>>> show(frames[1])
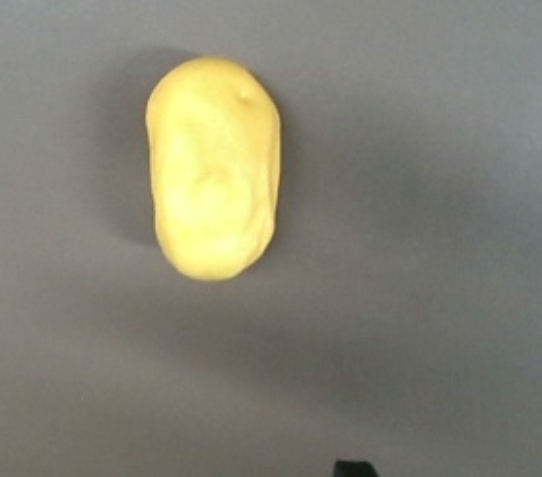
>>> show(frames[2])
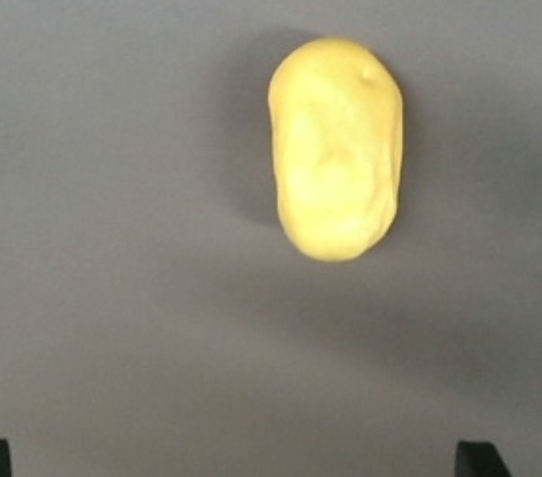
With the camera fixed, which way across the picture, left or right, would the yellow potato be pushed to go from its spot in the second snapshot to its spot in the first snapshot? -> Left.
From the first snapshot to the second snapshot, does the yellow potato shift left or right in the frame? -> Right.
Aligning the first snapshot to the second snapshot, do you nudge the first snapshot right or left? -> Right.
